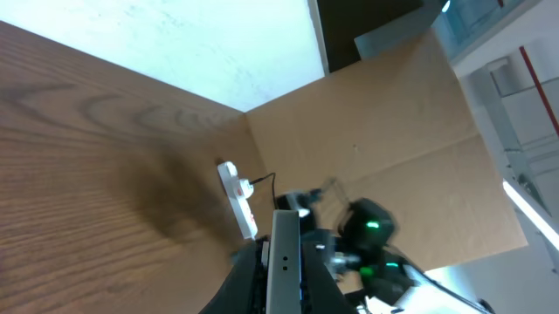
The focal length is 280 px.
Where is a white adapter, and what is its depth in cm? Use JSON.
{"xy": [239, 188], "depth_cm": 70.7}
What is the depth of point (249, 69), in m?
0.751
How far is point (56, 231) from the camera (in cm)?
30.1
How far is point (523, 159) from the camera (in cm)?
255.8
